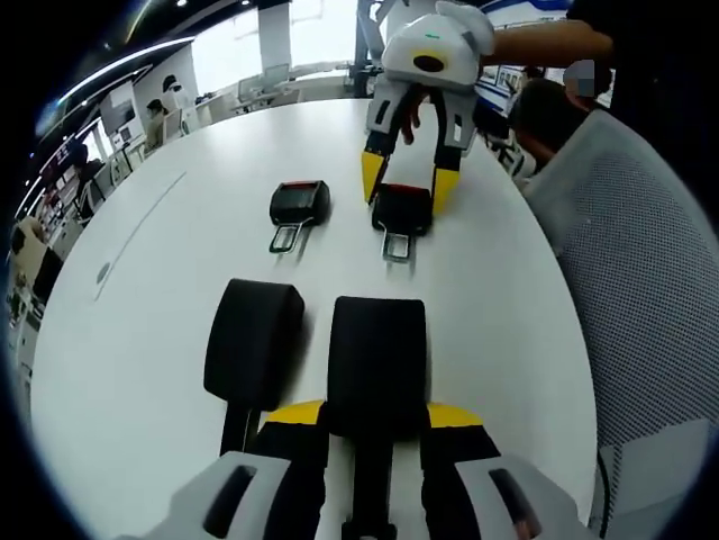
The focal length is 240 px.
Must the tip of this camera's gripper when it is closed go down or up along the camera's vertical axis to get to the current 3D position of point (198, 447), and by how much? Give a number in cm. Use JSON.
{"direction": "down", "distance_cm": 4.9}

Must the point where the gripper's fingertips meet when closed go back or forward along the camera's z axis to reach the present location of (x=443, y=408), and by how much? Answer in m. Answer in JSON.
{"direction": "back", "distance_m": 0.023}

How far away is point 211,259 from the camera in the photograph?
18.9cm

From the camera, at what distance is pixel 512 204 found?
240 millimetres

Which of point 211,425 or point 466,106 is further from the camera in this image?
point 466,106

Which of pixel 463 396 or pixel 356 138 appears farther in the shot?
pixel 356 138

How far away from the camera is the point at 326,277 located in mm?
177

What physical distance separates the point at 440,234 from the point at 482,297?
0.069m

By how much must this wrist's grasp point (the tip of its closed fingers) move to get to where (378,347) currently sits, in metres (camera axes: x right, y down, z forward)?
(0.000, -0.029, -0.001)

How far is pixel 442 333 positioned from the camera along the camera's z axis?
15.2cm

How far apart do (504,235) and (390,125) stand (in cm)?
15.3

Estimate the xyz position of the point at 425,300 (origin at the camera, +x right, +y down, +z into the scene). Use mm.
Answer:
(39, 10, 166)

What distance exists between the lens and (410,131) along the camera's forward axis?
0.730 ft

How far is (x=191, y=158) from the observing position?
36.5 centimetres

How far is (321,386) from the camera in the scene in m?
0.133

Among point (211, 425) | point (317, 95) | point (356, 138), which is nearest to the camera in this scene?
point (211, 425)

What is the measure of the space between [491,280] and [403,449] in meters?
0.141

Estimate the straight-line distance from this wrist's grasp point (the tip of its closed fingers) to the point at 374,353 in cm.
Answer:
2.6

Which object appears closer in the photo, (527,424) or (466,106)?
(527,424)

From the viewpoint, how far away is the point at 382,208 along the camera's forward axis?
0.190 meters

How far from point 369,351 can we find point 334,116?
51.8cm

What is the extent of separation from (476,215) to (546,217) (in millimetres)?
111

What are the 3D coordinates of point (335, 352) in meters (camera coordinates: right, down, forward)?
(-0.018, 0.033, 0.115)

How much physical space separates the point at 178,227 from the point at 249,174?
0.402ft

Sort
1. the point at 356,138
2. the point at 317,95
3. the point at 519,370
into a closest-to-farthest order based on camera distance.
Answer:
the point at 519,370 → the point at 356,138 → the point at 317,95

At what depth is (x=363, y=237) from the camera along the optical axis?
20.0cm

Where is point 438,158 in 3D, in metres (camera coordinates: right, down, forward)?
(0.061, -0.116, 0.184)
